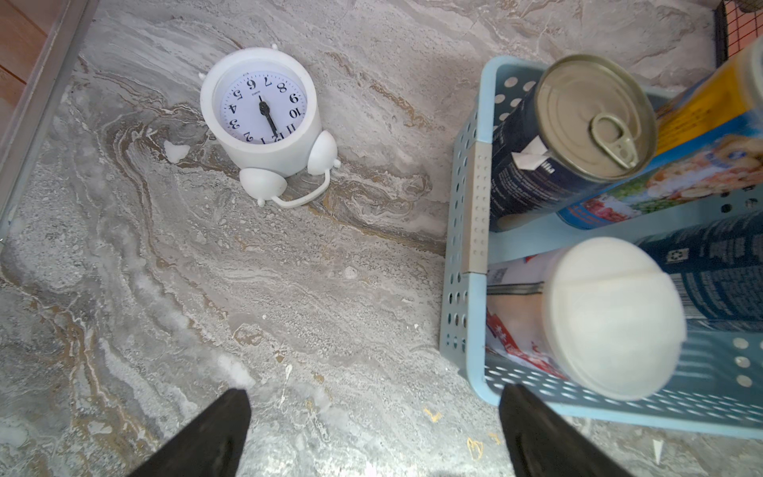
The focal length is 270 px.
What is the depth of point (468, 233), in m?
0.160
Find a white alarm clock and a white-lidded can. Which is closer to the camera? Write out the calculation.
White alarm clock: pixel (258, 88), depth ≈ 21.8 cm
White-lidded can: pixel (586, 320), depth ≈ 11.4 cm
Depths: 11.4 < 21.8
Closer to the camera: white-lidded can
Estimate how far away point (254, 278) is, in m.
0.218
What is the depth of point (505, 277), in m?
0.156
